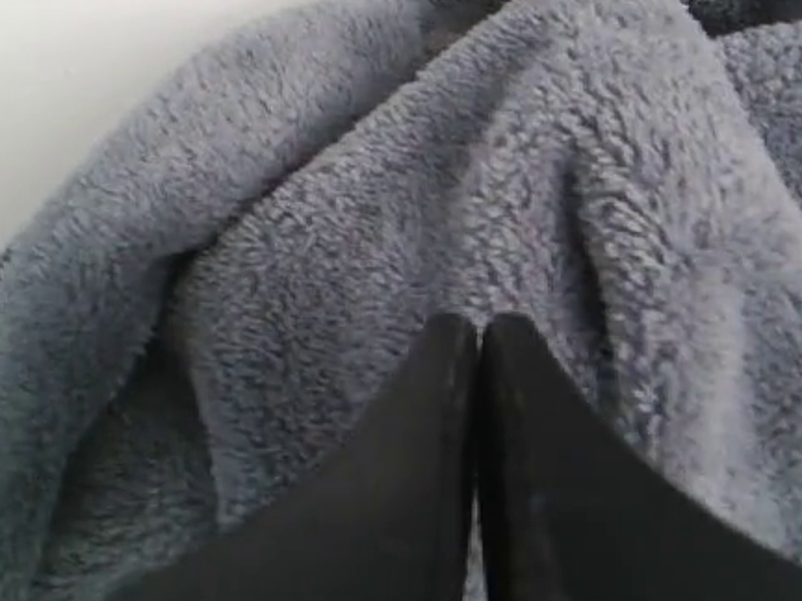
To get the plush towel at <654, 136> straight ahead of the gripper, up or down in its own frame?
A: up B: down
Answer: A: up
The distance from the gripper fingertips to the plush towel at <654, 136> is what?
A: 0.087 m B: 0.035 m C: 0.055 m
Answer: C: 0.055 m
